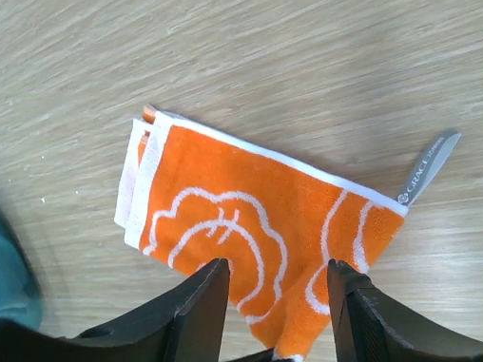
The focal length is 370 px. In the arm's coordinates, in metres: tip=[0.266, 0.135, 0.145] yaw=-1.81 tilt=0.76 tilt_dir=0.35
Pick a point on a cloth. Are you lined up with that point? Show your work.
Cloth: pixel (204, 196)
Going straight down, the gripper lands at: (354, 215)
Gap right in the image ≈ -0.134 m
Gap up in the image ≈ -0.003 m
Image right, in the arm's axes = (cos(yaw), sin(yaw)) = (cos(-1.81), sin(-1.81)) = (-0.237, -0.972)
Image up, in the arm's axes = (-sin(yaw), cos(yaw)) = (0.972, -0.237)
Move = gap right * image right + gap up * image up = -0.134 * (-0.237, -0.972) + (-0.003) * (0.972, -0.237) = (0.029, 0.131) m
Goal = tip + move = (0.266, 0.135) + (0.029, 0.131) = (0.295, 0.266) m
Distance to move = sqrt(0.029^2 + 0.131^2) = 0.134 m
Lined up (within 0.02 m)? 0.134 >= 0.02, so no
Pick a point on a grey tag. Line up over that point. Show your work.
Grey tag: pixel (433, 158)
Going straight down, the gripper lands at: (354, 215)
Gap right in the image ≈ 0.040 m
Gap up in the image ≈ 0.037 m
Image right, in the arm's axes = (cos(yaw), sin(yaw)) = (cos(-1.81), sin(-1.81)) = (-0.237, -0.972)
Image up, in the arm's axes = (-sin(yaw), cos(yaw)) = (0.972, -0.237)
Move = gap right * image right + gap up * image up = 0.040 * (-0.237, -0.972) + 0.037 * (0.972, -0.237) = (0.026, -0.048) m
Goal = tip + move = (0.266, 0.135) + (0.026, -0.048) = (0.292, 0.087) m
Distance to move = sqrt(0.026^2 + (-0.048)^2) = 0.055 m
Lined up before the move (within 0.02 m)? 0.055 >= 0.02, so no
